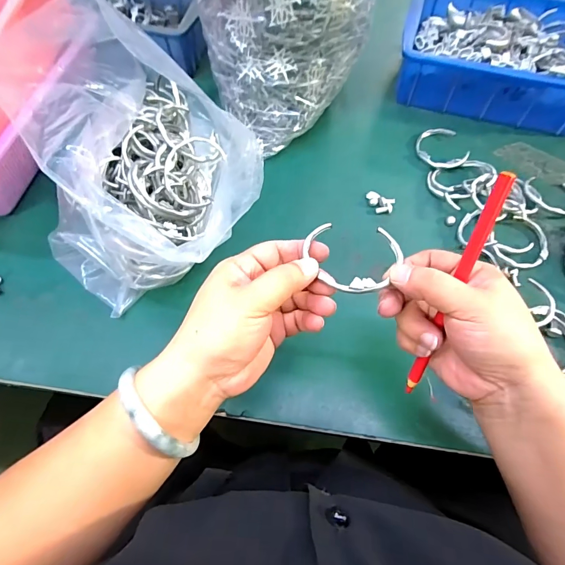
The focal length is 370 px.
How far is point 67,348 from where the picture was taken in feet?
1.159

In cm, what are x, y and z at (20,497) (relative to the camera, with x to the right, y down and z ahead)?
(-15.3, 12.5, 21.6)

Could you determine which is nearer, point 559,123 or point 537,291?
point 537,291

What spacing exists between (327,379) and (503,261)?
21.9cm

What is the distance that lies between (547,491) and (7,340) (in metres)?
0.444

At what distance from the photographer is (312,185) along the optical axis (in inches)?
17.27

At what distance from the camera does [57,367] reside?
0.346 meters

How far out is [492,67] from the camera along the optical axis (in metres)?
0.423

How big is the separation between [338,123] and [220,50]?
0.168 metres

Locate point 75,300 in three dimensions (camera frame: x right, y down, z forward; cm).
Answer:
(-20.6, 1.8, 36.8)

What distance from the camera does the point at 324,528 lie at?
188 millimetres

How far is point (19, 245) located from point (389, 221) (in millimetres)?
404

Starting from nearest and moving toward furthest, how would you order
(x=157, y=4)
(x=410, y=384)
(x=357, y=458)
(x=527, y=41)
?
(x=410, y=384) → (x=357, y=458) → (x=527, y=41) → (x=157, y=4)

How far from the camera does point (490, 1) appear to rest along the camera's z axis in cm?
49.6

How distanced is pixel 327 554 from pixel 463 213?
360mm

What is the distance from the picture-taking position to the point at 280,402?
12.94 inches

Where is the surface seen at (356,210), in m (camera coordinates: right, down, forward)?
(0.084, -0.082, 0.422)

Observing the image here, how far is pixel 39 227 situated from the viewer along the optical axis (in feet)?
1.331

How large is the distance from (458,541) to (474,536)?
1.7cm

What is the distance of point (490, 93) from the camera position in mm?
447

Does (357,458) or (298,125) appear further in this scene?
(298,125)

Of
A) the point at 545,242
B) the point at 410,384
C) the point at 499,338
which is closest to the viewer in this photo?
the point at 499,338
